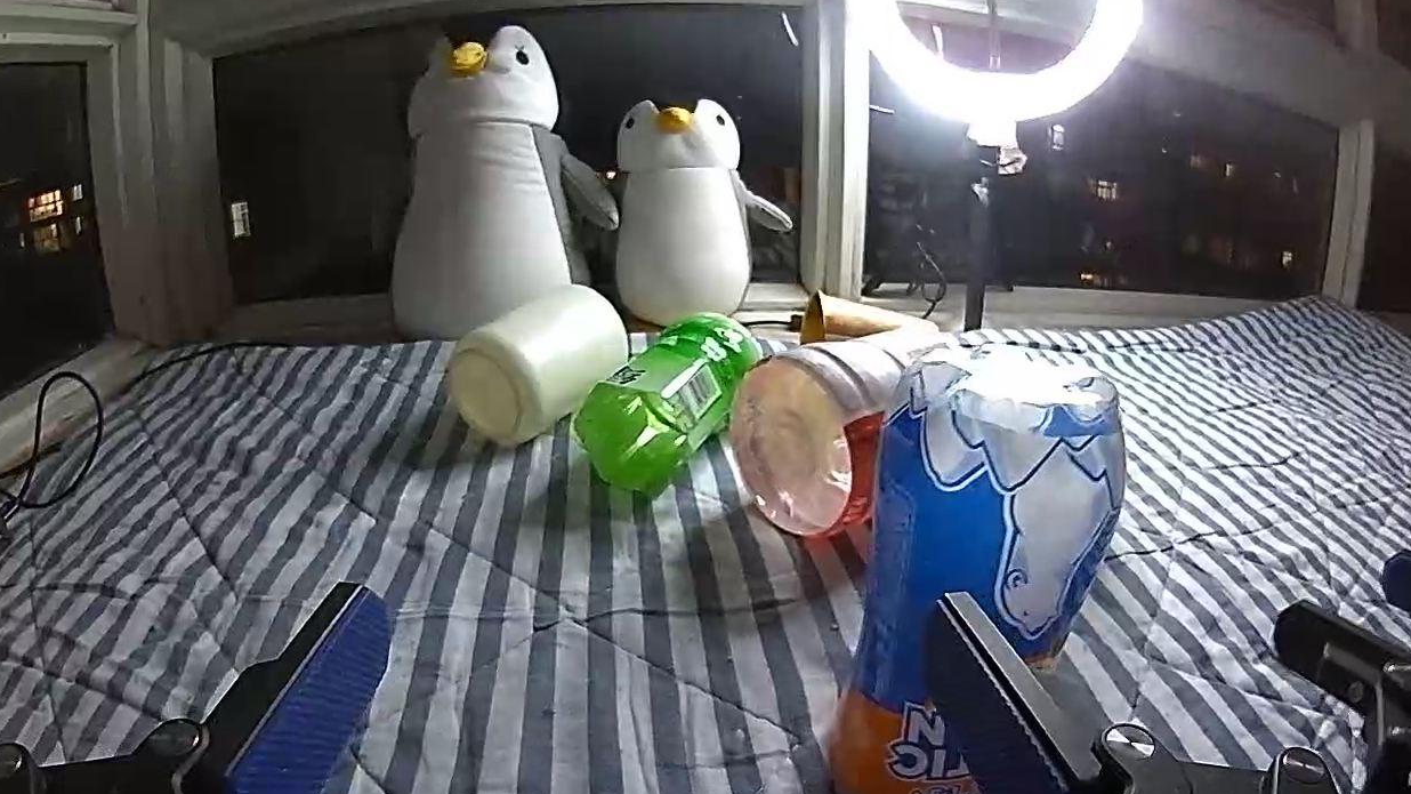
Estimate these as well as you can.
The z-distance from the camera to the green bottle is 33.6 cm.
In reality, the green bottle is 5.8 cm wide.
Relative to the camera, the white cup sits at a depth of 39.1 cm.
